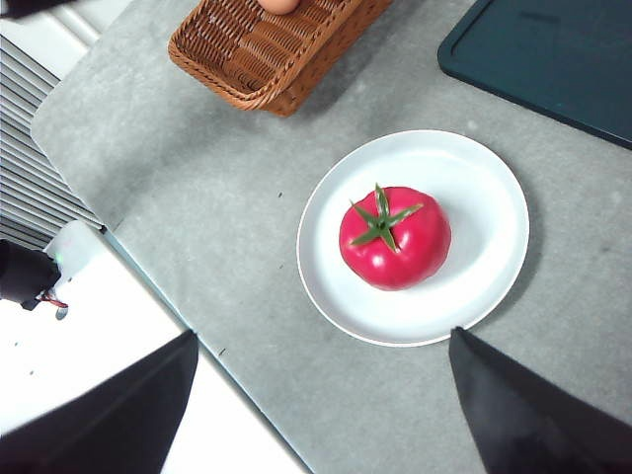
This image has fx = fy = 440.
> If this photo were flipped left to right, which half would the part of the black tray at (556, 56) appear in, right or left?
left
> If the white plate at (479, 195) were pushed directly toward the centre of the photo, which way would it move in the image, left or right?
left
> Which edge of the photo, right or left, is the black tray at (556, 56) nearer to?
right
> Hit the white plate at (479, 195) from its left side, as seen in the image: would it move toward the picture's middle?
no
